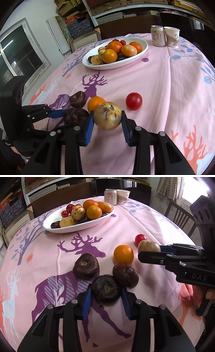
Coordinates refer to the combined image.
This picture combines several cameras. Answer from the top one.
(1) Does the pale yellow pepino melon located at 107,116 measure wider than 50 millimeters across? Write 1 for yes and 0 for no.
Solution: 0
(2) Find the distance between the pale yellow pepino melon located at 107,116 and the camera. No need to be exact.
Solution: 10 centimeters
